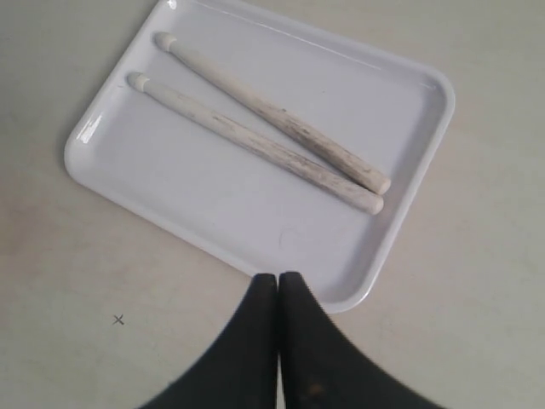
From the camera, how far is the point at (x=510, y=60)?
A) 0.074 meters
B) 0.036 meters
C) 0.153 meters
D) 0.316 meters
D)
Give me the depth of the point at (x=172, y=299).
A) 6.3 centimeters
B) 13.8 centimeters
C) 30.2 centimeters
C)
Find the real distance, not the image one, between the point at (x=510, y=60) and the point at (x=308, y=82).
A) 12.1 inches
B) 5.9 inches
B)
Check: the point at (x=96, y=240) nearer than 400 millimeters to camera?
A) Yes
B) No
A)
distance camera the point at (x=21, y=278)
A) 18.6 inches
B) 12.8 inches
B)
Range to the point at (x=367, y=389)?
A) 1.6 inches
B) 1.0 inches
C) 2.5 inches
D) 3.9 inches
C)
